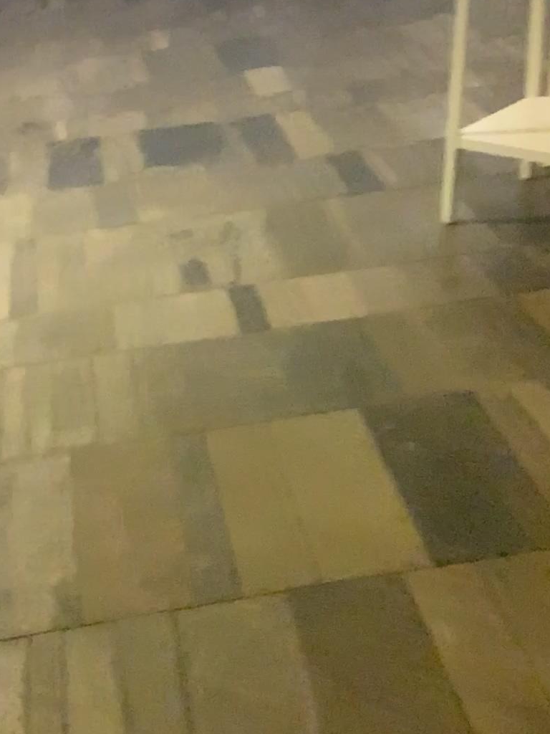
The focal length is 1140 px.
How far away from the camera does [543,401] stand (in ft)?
8.82

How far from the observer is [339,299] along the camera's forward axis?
10.6ft

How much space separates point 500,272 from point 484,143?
0.44 meters

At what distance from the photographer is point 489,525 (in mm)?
2308

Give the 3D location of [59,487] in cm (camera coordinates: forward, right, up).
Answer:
(252, -47, -27)

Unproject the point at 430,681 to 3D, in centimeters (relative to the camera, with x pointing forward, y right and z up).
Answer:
(195, 26, -53)

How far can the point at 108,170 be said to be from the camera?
168 inches

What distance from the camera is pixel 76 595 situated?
2.20m

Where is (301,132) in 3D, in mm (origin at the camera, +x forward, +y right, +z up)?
(4489, 105, 920)

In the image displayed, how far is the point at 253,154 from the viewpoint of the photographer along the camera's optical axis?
14.2ft

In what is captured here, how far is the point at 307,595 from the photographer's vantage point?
2163 millimetres

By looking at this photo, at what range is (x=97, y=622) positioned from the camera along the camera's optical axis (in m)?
2.13

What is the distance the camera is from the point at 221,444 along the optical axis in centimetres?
262

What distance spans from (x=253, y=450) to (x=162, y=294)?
0.89 m
